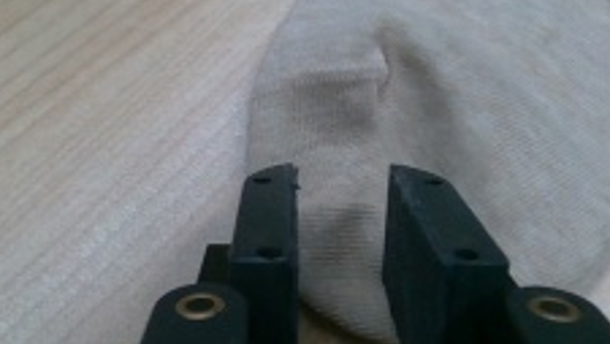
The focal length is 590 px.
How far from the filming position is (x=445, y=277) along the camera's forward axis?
0.070m

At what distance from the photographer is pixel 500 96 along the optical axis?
0.108m

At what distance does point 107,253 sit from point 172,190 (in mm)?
18

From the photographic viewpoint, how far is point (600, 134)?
4.18 inches

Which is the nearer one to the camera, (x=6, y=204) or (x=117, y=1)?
(x=6, y=204)

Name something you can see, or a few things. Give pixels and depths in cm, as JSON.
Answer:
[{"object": "sock", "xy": [535, 47], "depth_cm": 11.6}]

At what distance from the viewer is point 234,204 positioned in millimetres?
118

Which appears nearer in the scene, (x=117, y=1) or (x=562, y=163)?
(x=562, y=163)

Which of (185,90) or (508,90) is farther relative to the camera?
(185,90)

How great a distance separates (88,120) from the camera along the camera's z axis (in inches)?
4.98

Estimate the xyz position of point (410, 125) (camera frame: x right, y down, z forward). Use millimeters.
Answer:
(19, -8, 105)

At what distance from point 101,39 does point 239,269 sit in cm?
8.6

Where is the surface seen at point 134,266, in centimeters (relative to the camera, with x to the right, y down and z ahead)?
(-3.4, 1.9, 11.4)

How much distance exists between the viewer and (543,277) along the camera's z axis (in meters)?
0.096

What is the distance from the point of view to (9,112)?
12.7 cm

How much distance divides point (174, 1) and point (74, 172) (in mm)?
47

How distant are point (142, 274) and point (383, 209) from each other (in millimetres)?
49

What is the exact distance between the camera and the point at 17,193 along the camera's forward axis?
0.393 ft
